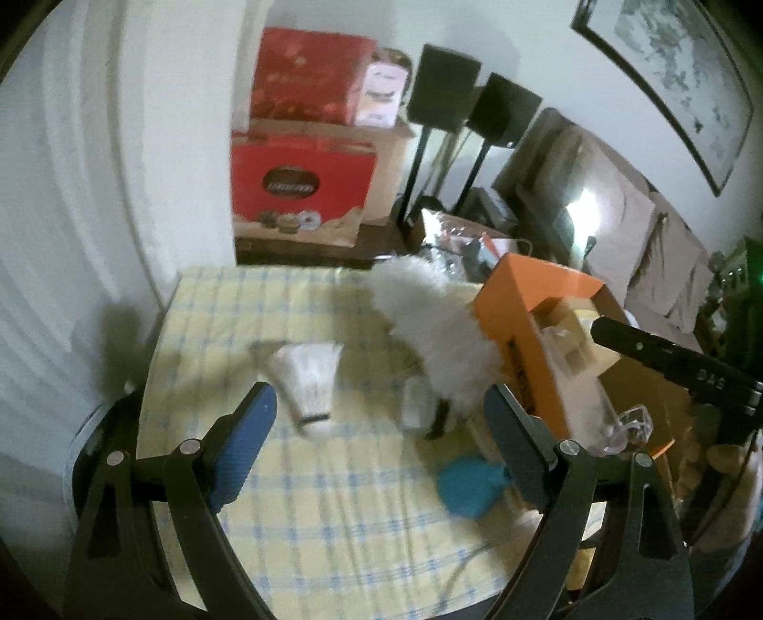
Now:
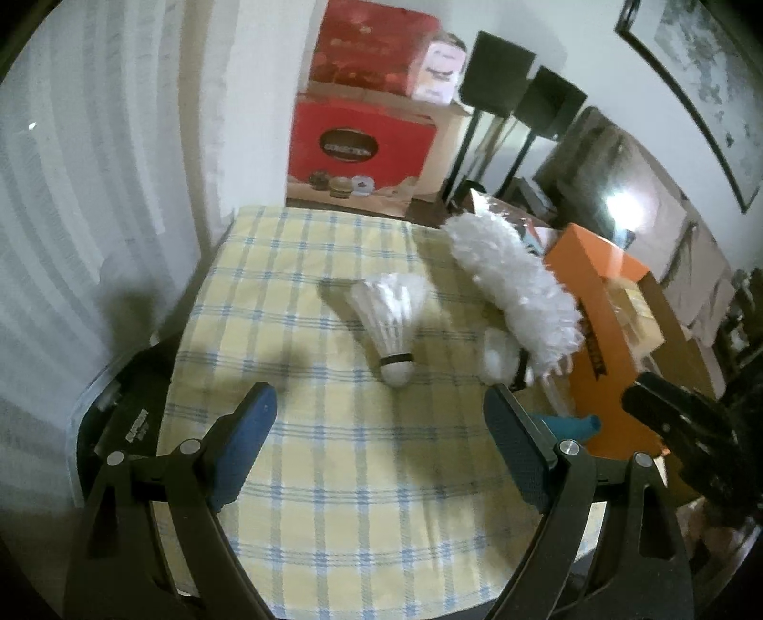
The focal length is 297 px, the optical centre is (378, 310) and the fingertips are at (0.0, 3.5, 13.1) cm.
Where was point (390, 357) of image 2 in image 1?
[308, 417]
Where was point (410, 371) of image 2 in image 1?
[327, 428]
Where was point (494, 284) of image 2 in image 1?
[414, 335]
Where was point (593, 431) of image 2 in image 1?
[505, 482]
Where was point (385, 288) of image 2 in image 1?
[295, 359]
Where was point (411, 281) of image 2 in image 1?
[319, 351]
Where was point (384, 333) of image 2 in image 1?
[301, 397]
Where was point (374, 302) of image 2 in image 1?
[289, 370]
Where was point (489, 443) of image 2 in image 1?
[412, 485]
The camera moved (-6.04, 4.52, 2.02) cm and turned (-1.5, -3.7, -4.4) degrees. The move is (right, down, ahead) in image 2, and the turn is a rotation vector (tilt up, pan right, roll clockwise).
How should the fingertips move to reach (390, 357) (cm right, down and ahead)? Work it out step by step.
Same point in image 1: (308, 417)
Lens distortion: too large to triangulate
Depth ≈ 21.8 cm
Right of the camera = (x − centre x) × depth / focal length = (390 − 378) × 21.8 / 297 = 0.9 cm
Down from the camera = (y − centre y) × depth / focal length = (357 − 310) × 21.8 / 297 = 3.4 cm
Offset = (right, down, depth) − fingertips = (0.9, 3.4, 21.8) − (0.0, 3.5, 13.1) = (0.9, -0.1, 8.7) cm
Would the fingertips close on that exact spot? no
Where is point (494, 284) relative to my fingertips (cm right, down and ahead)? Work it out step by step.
Same point in image 1: (414, 335)
Lens distortion: too large to triangulate
Depth ≈ 25.6 cm
Right of the camera ≈ 10.6 cm
Down from the camera ≈ -2.3 cm
Offset = (right, down, depth) − fingertips = (10.6, -2.3, 25.6) − (0.0, 3.5, 13.1) = (10.6, -5.8, 12.5) cm
Would the fingertips close on that exact spot? no
